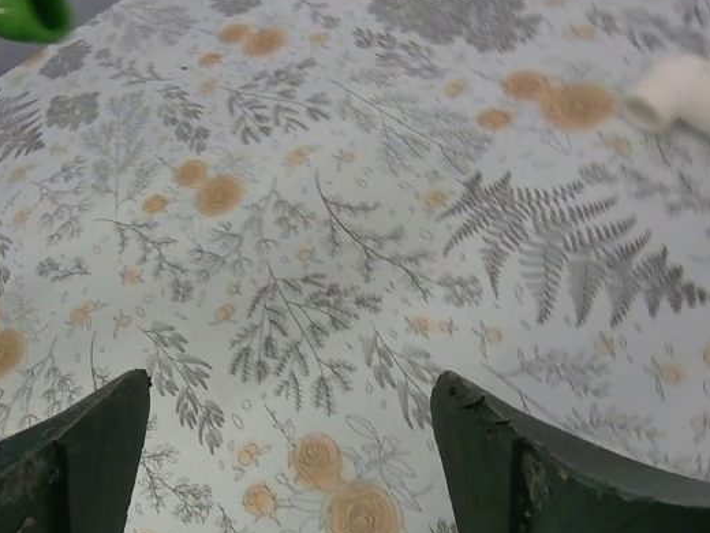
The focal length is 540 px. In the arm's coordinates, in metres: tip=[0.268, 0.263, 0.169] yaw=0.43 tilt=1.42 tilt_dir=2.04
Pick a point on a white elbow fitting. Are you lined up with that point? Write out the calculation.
White elbow fitting: pixel (688, 88)
Where the gripper would land if it went straight down: (361, 503)
Error right in the picture ≈ 0.214 m
Error up in the picture ≈ 0.213 m
Picture right, in the arm's axes = (cos(yaw), sin(yaw)) = (cos(0.43), sin(0.43)) = (0.909, 0.417)
Picture up, in the arm's axes = (-sin(yaw), cos(yaw)) = (-0.417, 0.909)
Move = error right * picture right + error up * picture up = 0.214 * (0.909, 0.417) + 0.213 * (-0.417, 0.909) = (0.106, 0.283) m
New position = tip + move = (0.268, 0.263) + (0.106, 0.283) = (0.374, 0.546) m
Distance to move = sqrt(0.106^2 + 0.283^2) = 0.302 m
Lined up (within 0.02 m)? 0.302 >= 0.02, so no
